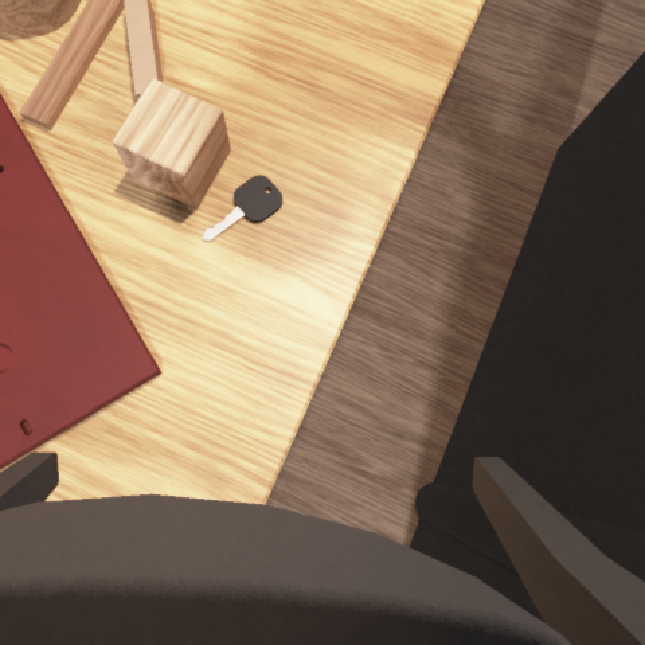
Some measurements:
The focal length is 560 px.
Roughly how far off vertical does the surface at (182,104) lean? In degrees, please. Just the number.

90

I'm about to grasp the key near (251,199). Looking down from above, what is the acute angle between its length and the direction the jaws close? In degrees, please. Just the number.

40

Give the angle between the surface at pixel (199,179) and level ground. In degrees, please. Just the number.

90

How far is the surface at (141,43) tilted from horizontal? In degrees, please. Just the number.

0

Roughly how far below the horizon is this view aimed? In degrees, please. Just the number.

77

